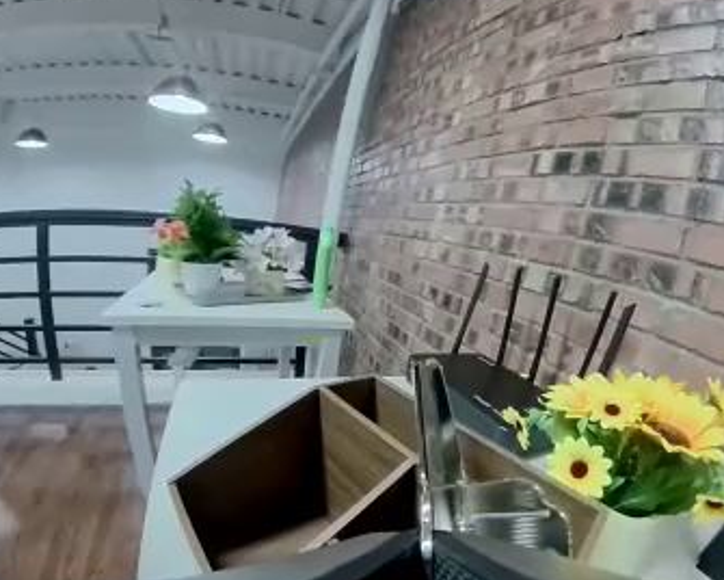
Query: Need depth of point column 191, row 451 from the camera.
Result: 0.297 m
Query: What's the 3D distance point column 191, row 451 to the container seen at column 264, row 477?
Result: 0.148 m
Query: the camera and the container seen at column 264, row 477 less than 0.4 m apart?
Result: Yes
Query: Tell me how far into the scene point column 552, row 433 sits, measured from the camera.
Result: 0.199 m
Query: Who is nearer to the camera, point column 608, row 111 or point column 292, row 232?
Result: Point column 608, row 111
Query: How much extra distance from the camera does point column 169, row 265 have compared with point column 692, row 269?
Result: 0.651 m
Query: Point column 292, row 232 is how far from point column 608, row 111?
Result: 1.511 m
